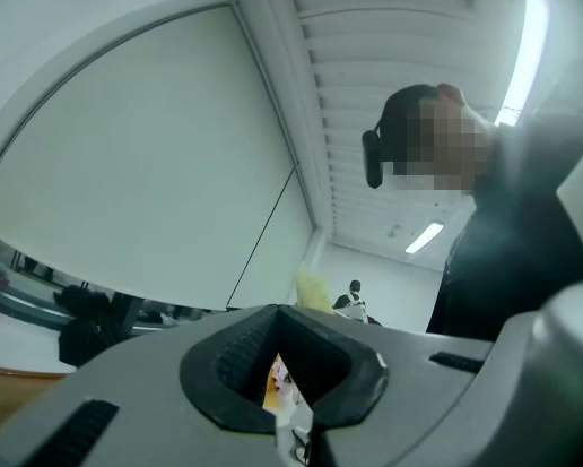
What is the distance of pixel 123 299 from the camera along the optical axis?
28.57 inches

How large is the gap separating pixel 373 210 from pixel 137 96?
10.535 ft

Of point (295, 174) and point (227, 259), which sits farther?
point (295, 174)

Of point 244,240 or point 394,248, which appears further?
point 394,248

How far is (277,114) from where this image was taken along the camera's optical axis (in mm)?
1427

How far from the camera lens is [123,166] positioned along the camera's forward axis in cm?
51.8

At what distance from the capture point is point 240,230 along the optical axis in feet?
4.647

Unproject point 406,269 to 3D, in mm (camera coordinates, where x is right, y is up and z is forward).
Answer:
(2753, -880, 3717)

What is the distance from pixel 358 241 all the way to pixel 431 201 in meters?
2.095

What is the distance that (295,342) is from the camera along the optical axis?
0.090m

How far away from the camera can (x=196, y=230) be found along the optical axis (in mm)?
1000

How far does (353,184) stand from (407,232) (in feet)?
4.910

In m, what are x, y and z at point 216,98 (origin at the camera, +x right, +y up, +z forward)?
(-0.459, 0.850, 0.833)

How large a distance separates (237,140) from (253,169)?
0.298 metres

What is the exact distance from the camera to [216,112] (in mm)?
872

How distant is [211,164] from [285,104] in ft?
3.255

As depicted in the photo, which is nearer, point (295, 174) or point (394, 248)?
point (295, 174)

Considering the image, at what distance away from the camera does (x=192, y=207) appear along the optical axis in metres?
0.932

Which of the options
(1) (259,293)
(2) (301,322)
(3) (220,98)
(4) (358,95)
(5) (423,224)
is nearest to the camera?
(2) (301,322)

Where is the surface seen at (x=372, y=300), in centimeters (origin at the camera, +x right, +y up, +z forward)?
(182.5, -150.1, 358.7)

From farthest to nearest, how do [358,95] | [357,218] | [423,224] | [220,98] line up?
[357,218]
[423,224]
[358,95]
[220,98]

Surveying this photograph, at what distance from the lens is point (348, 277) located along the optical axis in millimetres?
3910

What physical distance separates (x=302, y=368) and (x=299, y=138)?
1.967 metres
